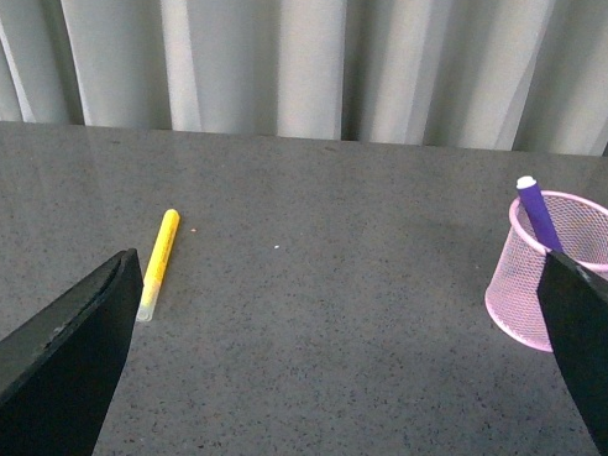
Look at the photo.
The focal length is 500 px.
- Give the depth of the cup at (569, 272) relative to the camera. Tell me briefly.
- Around 9.1 centimetres.
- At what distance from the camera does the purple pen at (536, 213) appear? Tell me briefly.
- About 38.0 centimetres from the camera.
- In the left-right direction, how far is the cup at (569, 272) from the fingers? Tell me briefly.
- About 4.3 centimetres right, I think.
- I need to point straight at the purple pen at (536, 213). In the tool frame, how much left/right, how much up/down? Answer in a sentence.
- You'd move 18.2 centimetres right and 15.2 centimetres down.
